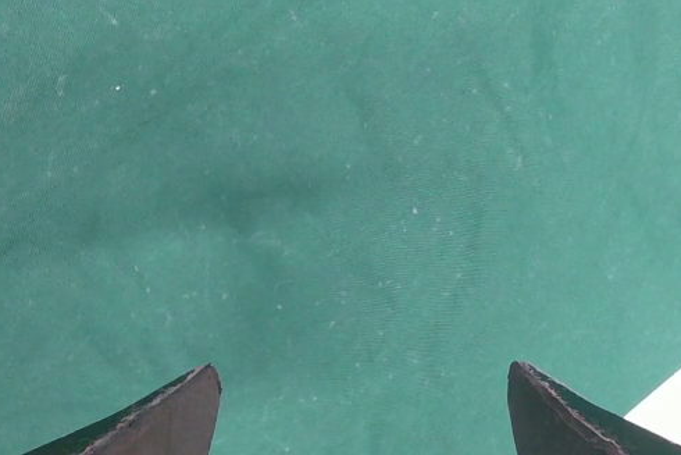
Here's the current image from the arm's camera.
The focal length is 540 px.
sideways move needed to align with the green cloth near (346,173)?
11 millimeters left
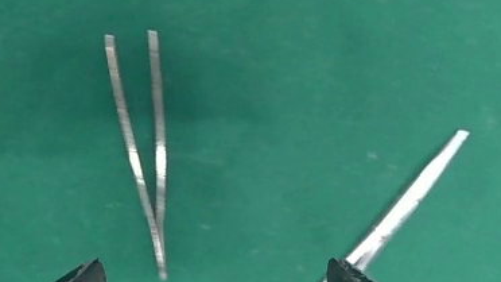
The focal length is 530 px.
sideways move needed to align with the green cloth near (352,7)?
45 millimeters right
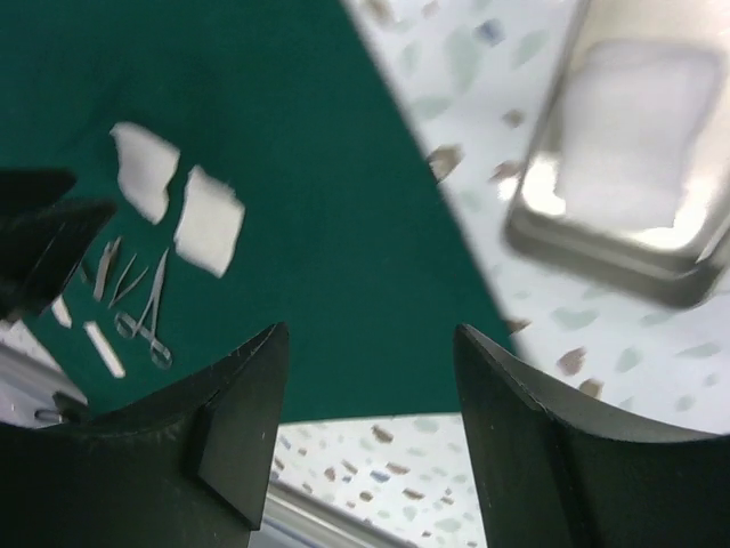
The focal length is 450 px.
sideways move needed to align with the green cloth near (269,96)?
58 millimeters left
